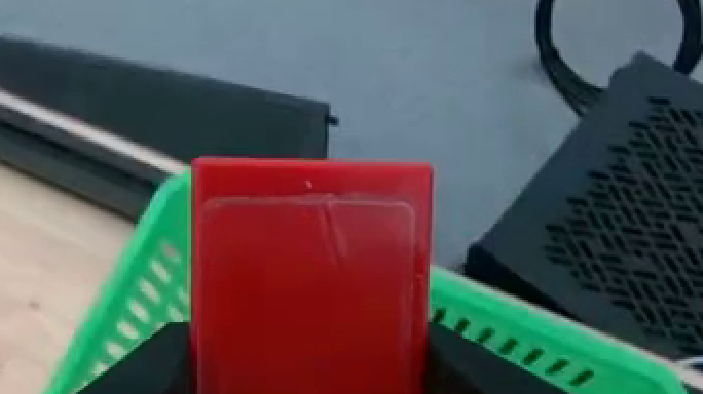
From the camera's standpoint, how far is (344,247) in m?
0.09

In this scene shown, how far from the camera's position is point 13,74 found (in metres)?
0.59

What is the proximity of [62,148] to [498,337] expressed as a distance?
0.17 m

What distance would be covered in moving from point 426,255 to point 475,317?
98 millimetres

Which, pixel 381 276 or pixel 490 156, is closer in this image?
pixel 381 276

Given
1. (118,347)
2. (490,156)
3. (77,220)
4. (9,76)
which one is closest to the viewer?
(118,347)

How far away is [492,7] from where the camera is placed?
3.809ft

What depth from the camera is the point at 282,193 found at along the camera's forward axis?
0.09 meters

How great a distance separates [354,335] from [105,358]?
0.386 ft

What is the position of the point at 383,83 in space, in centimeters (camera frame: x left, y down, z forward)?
(-4.5, -17.9, 109.2)

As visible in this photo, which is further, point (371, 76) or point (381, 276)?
point (371, 76)

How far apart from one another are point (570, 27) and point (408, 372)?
1166mm

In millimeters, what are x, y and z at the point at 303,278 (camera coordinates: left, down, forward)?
(7, 11, 92)

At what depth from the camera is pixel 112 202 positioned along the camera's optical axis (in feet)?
0.79

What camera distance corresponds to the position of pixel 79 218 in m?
0.25

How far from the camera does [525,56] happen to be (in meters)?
1.12

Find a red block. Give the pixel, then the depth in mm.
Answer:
(309, 366), 92 mm

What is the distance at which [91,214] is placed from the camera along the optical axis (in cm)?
25.0
